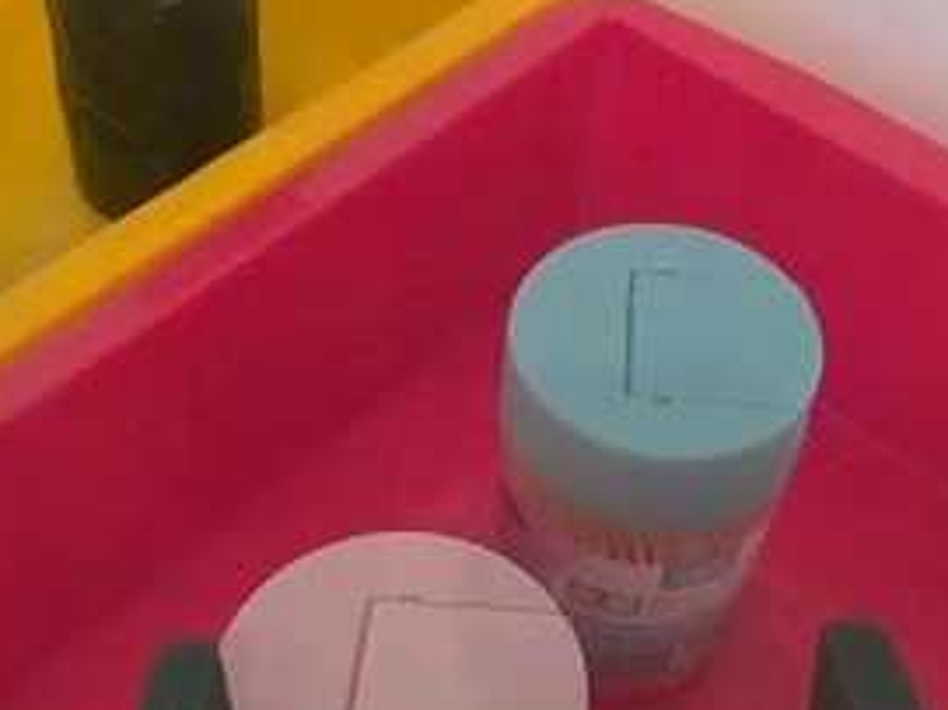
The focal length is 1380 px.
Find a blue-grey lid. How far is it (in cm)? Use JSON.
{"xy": [659, 382], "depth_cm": 19.3}
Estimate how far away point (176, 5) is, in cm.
28.4
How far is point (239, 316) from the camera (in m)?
0.246
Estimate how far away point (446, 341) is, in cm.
30.4
